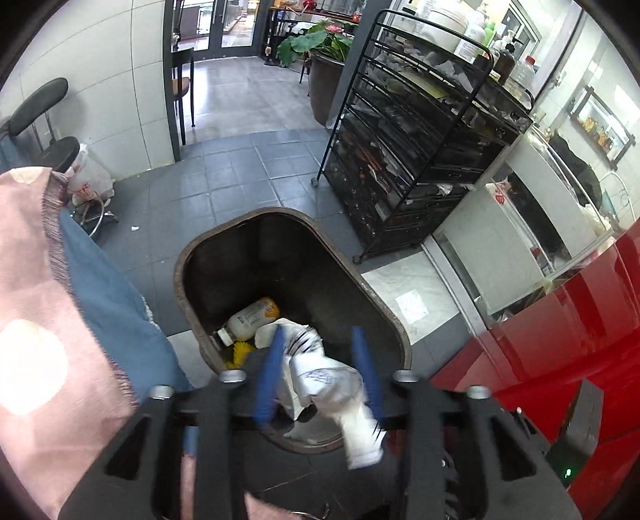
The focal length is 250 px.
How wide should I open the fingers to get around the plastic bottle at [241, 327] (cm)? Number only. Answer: 5.6
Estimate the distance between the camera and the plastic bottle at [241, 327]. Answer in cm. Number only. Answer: 48.1
